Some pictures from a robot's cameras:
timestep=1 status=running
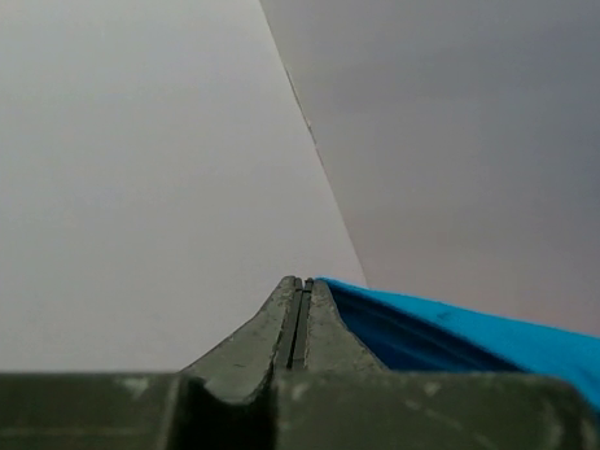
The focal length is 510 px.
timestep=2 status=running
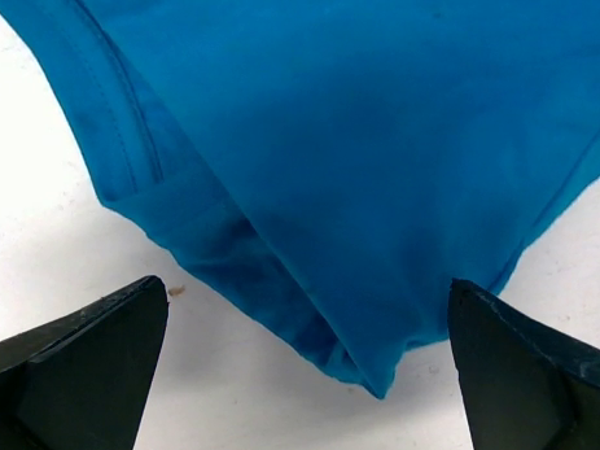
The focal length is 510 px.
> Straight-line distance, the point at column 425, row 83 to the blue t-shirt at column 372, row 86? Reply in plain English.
Around 0.016 m, point to point.
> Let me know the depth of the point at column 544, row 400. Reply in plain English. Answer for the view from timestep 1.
Somewhere near 0.033 m.
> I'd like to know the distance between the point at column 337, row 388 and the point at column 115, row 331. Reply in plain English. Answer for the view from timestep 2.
Best guess: 0.114 m.
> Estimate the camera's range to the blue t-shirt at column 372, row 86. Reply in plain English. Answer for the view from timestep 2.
0.155 m from the camera.
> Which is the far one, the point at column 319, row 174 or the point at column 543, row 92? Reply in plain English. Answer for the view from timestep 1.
The point at column 319, row 174 is the farther one.
